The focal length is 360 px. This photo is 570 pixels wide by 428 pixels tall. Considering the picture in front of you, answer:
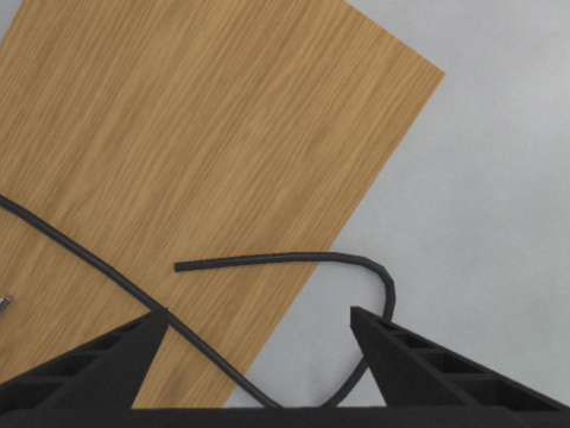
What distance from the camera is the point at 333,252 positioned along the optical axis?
245 mm

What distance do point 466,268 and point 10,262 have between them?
0.310 m

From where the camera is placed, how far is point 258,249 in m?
0.243

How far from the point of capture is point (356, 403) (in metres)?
0.265

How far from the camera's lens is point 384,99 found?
23.9cm

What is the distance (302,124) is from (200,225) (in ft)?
0.310

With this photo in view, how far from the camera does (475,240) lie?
0.257 meters

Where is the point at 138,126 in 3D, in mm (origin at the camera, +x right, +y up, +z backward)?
(-94, 56, -227)

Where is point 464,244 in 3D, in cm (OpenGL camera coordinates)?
(12.4, -2.1, -25.7)

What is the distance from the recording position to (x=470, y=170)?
0.251 meters

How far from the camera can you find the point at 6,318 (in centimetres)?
23.4

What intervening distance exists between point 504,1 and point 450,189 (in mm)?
123

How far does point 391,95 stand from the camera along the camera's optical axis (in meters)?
0.239

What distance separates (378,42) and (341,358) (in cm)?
21.4

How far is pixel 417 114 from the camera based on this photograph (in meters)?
0.242

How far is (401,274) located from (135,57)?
226mm

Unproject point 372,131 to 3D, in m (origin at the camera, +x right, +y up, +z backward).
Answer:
(0.057, 0.054, -0.241)
